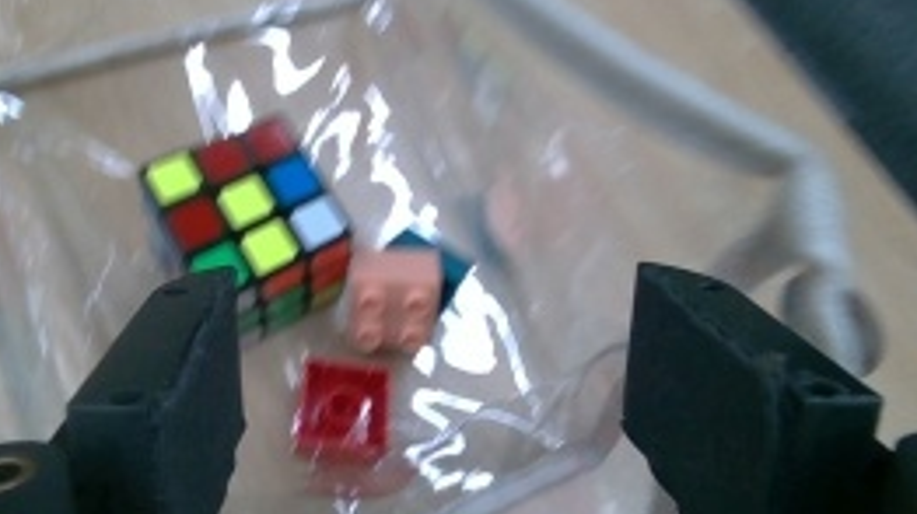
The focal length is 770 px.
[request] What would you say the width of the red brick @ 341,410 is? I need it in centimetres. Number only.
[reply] 3.2
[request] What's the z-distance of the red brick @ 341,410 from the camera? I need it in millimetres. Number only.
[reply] 274
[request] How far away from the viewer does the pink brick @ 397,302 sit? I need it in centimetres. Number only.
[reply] 28.1
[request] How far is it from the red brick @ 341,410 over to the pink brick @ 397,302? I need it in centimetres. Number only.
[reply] 4.4
